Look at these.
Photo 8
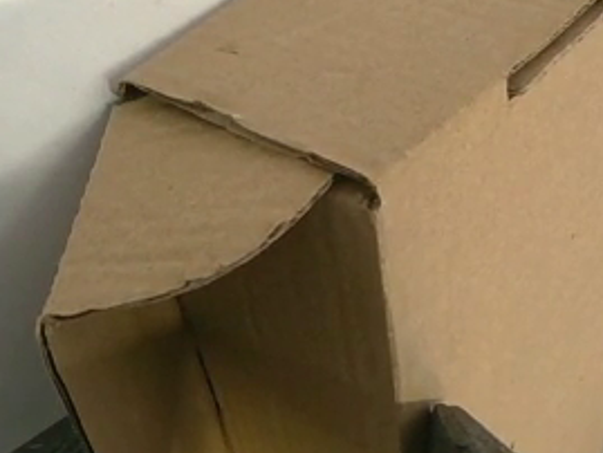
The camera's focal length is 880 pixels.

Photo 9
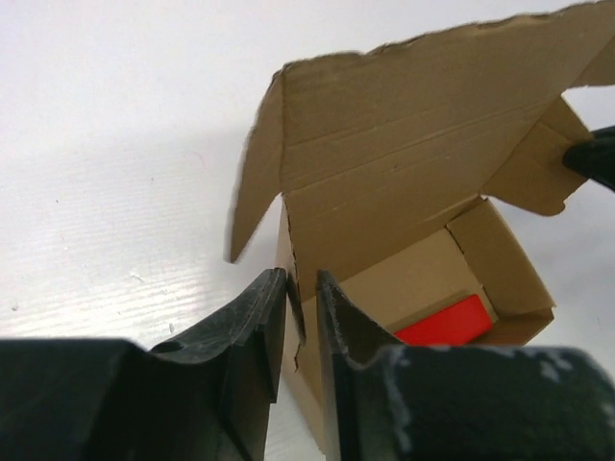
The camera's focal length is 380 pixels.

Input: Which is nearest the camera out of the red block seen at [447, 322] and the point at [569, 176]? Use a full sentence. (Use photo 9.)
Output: Looking at the red block seen at [447, 322] and the point at [569, 176], what sits nearer the lens is the point at [569, 176].
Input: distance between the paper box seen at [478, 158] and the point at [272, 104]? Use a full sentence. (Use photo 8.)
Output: The paper box seen at [478, 158] and the point at [272, 104] sit about 30 millimetres from each other.
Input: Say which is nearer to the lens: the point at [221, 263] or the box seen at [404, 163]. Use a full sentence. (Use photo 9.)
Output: Of the box seen at [404, 163] and the point at [221, 263], the one nearer the lens is the box seen at [404, 163].
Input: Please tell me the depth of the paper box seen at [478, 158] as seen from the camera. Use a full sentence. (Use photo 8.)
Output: The depth at the paper box seen at [478, 158] is 124 millimetres.
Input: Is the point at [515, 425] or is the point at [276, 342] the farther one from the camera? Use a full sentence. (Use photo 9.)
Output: Out of the point at [515, 425] and the point at [276, 342], the one further from the camera is the point at [276, 342].
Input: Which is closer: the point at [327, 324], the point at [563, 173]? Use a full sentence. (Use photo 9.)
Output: Checking the point at [327, 324] against the point at [563, 173], the one with less depth is the point at [327, 324].
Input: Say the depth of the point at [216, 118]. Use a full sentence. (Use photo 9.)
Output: The point at [216, 118] lies at roughly 286 millimetres from the camera.
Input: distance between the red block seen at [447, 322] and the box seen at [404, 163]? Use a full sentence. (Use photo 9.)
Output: A string stretched from the red block seen at [447, 322] to the box seen at [404, 163] would measure 171 millimetres.
